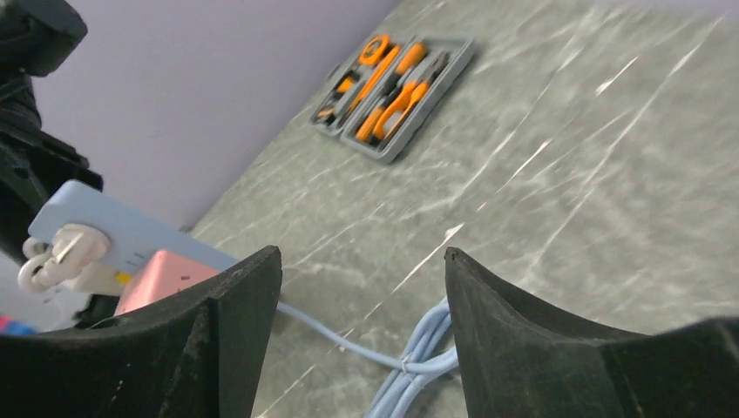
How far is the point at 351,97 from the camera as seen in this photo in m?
0.62

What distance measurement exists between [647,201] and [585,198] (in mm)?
43

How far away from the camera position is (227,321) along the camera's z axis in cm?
9.7

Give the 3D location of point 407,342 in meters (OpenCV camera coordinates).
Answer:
(0.028, 0.124, 0.345)

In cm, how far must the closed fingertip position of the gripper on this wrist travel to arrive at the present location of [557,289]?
20.4

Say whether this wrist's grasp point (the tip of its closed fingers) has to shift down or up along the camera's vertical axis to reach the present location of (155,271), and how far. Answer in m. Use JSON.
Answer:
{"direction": "down", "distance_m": 0.026}

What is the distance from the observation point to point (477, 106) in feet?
1.46

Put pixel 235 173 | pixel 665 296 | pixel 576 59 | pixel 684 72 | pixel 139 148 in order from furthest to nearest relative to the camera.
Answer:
1. pixel 235 173
2. pixel 139 148
3. pixel 576 59
4. pixel 684 72
5. pixel 665 296

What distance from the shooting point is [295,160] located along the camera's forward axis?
669 mm

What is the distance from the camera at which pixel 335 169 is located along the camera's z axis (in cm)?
56.9

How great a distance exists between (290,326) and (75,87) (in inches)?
22.16

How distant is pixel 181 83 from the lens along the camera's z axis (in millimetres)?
691

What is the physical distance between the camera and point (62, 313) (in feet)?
1.58

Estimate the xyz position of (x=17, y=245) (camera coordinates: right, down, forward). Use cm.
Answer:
(-27.3, 2.9, 28.5)

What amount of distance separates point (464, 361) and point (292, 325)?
0.38m

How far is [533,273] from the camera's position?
305 mm

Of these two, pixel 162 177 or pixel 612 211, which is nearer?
pixel 612 211

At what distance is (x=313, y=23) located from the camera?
725 mm

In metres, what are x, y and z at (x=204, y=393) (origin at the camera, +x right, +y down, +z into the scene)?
(-0.039, 0.042, 0.084)

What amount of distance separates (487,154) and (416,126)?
0.12 meters

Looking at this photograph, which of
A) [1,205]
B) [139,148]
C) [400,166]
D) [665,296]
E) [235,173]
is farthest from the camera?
[235,173]

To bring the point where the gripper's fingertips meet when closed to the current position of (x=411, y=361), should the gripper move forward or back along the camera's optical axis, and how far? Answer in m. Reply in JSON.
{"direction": "forward", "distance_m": 0.165}

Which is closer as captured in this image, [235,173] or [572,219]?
[572,219]

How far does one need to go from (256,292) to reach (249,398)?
1.24 inches

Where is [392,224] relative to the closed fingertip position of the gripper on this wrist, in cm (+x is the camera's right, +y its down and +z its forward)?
(2.4, 0.1, 28.6)

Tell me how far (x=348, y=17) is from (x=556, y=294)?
0.66 m

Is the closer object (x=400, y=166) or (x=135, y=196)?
(x=400, y=166)
